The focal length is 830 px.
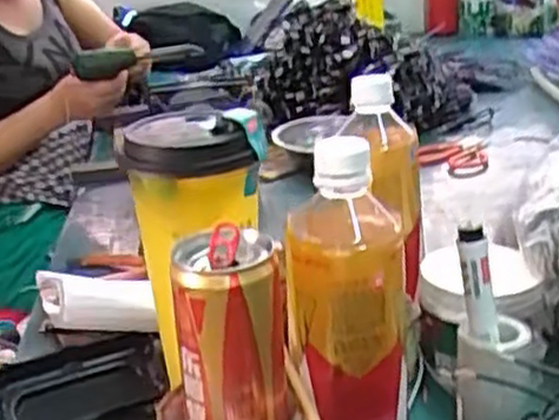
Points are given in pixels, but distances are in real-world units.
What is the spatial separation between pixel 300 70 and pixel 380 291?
0.803 metres

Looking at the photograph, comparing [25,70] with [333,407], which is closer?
[333,407]

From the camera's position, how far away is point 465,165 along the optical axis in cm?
102.9

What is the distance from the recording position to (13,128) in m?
1.276

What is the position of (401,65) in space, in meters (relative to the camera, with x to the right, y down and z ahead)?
(0.176, -0.208, 1.211)

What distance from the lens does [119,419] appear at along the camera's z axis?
535 millimetres

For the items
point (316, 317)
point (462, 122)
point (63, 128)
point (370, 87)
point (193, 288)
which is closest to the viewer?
point (193, 288)

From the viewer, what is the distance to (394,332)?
18.59 inches

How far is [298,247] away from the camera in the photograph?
0.455 meters

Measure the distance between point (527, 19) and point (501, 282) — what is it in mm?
1375

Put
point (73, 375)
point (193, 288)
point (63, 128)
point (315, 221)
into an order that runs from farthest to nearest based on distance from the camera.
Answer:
point (63, 128)
point (73, 375)
point (315, 221)
point (193, 288)

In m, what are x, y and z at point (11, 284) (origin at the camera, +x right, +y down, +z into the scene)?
(-0.418, 0.117, 1.294)

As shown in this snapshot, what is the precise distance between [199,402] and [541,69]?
1.078 m

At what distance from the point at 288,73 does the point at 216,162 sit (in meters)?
0.775

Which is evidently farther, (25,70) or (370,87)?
(25,70)

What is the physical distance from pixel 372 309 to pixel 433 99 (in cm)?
73.0

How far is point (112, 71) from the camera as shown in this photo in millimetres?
1268

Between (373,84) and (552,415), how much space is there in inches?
10.49

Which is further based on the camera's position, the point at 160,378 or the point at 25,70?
the point at 25,70

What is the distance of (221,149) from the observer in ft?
1.551

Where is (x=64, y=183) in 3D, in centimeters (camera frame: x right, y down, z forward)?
(-34.6, -4.2, 134.0)

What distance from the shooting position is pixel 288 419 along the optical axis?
469 mm

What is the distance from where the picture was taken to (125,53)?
1.264 meters
